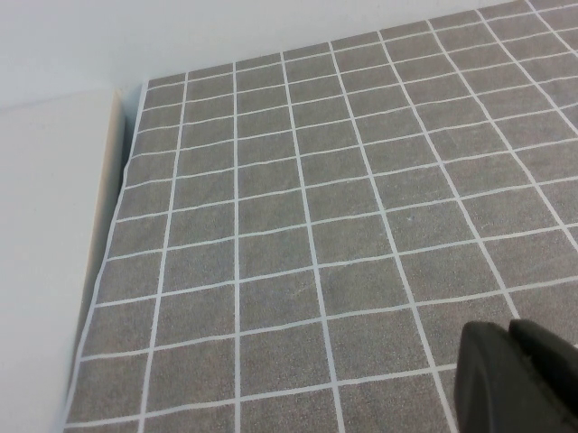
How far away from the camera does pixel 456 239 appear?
34.3 centimetres

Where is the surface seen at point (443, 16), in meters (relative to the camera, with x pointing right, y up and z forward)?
(0.168, 0.221, 0.584)

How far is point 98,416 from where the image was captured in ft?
0.954

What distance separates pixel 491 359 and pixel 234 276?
26.7 cm

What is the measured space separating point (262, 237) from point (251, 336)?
0.268 ft

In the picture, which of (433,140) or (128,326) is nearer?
(128,326)

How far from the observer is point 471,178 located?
383 millimetres

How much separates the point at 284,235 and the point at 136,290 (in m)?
0.104

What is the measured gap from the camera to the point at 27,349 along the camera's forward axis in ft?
1.094

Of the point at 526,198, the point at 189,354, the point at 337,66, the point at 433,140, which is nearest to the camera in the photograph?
the point at 189,354

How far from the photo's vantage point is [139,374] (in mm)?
306

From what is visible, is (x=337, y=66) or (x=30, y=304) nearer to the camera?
(x=30, y=304)

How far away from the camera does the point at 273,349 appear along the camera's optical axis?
303 mm

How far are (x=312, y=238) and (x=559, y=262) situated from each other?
14.8 cm

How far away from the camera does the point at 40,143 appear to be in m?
0.524

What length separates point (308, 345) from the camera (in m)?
0.302

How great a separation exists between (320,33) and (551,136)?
27.5 cm

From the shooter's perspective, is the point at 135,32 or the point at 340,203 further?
the point at 135,32

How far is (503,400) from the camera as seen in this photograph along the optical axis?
0.080 meters

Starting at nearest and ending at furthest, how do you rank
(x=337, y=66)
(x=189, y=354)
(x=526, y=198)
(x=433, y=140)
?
(x=189, y=354)
(x=526, y=198)
(x=433, y=140)
(x=337, y=66)

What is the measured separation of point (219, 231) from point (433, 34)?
328 millimetres

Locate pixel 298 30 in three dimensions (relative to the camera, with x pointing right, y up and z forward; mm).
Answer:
(14, 204, 575)

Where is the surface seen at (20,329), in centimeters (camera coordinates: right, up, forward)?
(-16.7, -6.7, 34.7)
